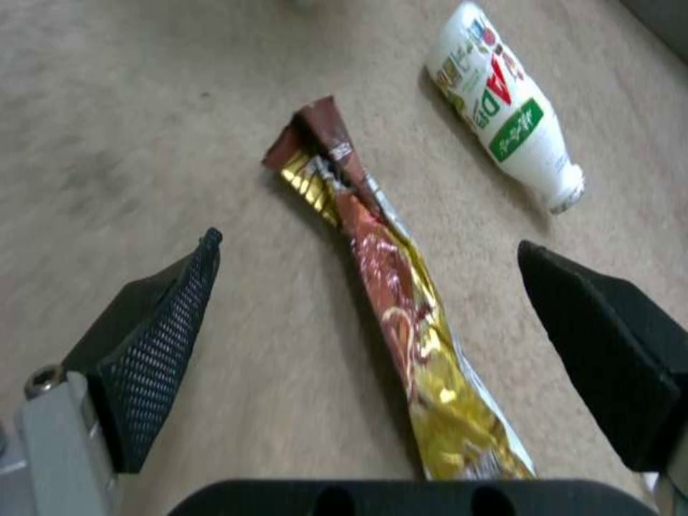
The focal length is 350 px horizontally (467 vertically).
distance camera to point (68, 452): 0.059 m
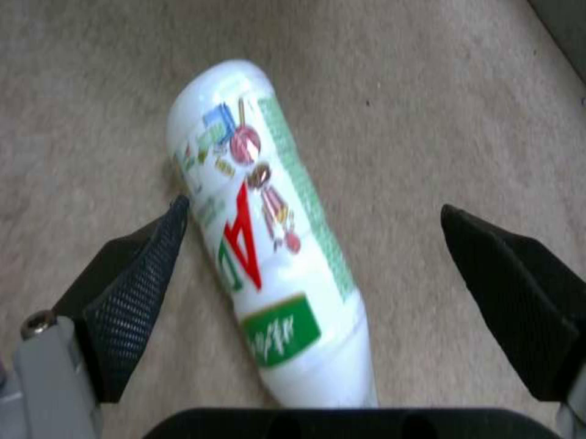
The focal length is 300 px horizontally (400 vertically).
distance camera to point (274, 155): 0.122 m
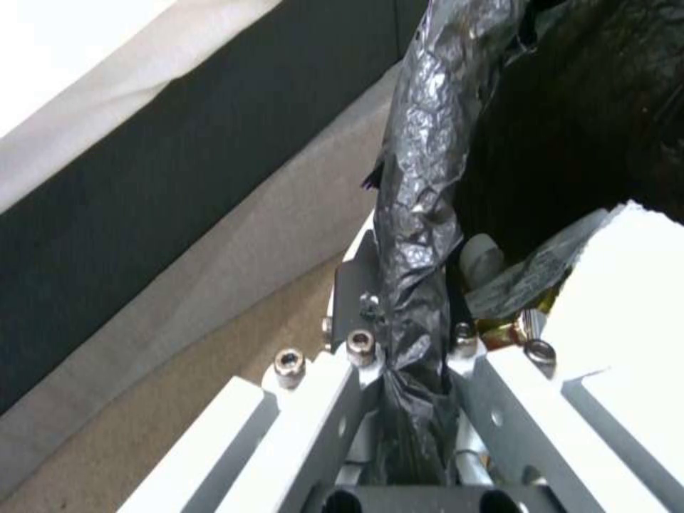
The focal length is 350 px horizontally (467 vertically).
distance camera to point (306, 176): 0.425 m
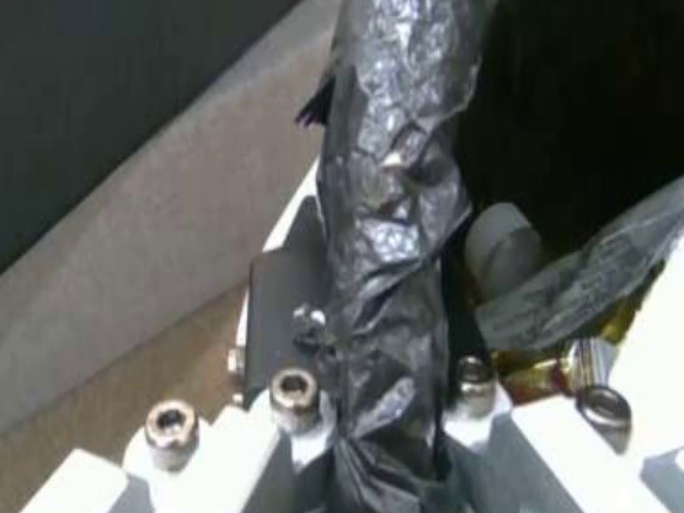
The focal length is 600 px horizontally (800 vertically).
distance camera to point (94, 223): 0.408 m
